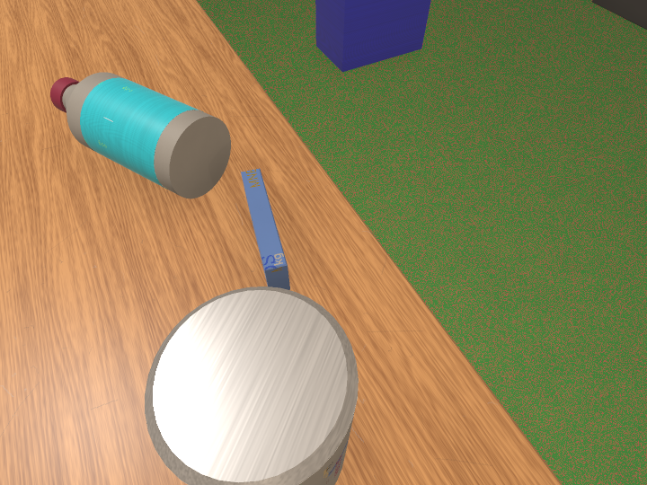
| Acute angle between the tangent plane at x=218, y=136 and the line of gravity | 0° |
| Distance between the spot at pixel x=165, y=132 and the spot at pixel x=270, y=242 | 0.110 meters |
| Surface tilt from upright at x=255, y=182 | 90° |
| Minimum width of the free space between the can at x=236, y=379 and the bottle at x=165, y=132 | 0.150 meters |
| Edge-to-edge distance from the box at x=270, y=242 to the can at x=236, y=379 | 0.057 meters |
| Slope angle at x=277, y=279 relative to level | 90° |
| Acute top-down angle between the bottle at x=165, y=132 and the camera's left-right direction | 32° |
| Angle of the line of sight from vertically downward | 37° |
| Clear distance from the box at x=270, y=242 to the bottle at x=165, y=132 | 0.032 meters |
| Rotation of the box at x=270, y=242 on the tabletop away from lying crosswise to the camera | 74° |
